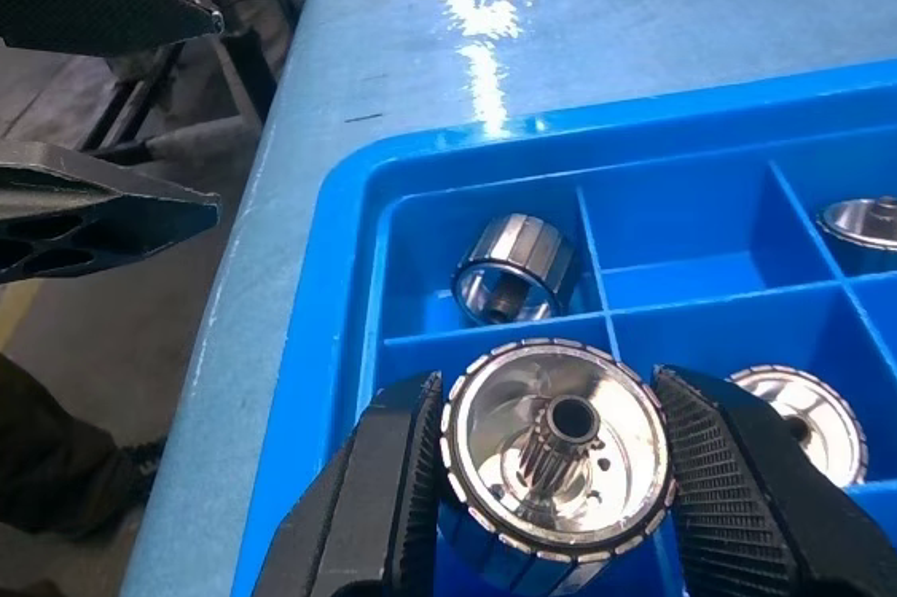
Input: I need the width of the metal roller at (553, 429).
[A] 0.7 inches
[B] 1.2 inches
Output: [B]
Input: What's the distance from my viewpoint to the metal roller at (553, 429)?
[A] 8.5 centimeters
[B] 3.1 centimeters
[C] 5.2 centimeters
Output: [A]
